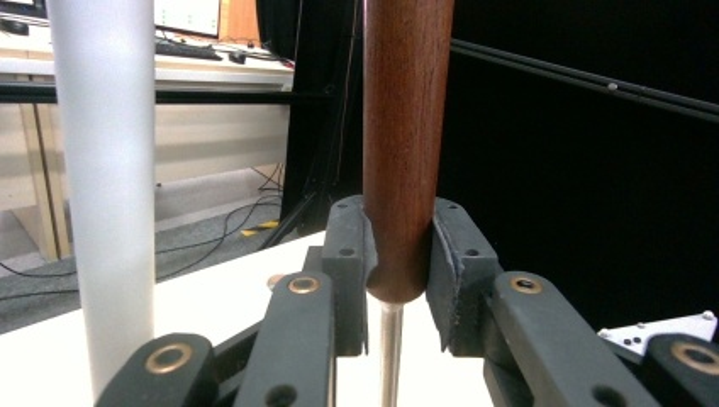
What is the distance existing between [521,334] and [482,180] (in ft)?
3.999

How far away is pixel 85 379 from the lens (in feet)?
1.164

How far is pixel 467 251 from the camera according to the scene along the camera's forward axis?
0.079 m

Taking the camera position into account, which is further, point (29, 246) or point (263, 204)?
point (263, 204)

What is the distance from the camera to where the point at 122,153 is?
8.8cm

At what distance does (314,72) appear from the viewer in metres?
1.349

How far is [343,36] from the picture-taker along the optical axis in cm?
133.4

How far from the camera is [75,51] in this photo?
7.6cm

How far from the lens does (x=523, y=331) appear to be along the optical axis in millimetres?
61

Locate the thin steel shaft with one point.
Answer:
(390, 356)

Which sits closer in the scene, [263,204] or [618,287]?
[618,287]

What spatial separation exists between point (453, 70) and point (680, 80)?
1.889 ft

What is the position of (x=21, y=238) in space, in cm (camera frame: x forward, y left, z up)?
(135.2, 125.2, -12.7)

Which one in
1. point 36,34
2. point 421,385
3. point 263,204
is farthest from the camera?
point 263,204

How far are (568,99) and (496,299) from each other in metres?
1.135

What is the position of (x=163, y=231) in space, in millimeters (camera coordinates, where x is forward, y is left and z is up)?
(1635, 875, -123)

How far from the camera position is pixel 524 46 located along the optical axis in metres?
1.050
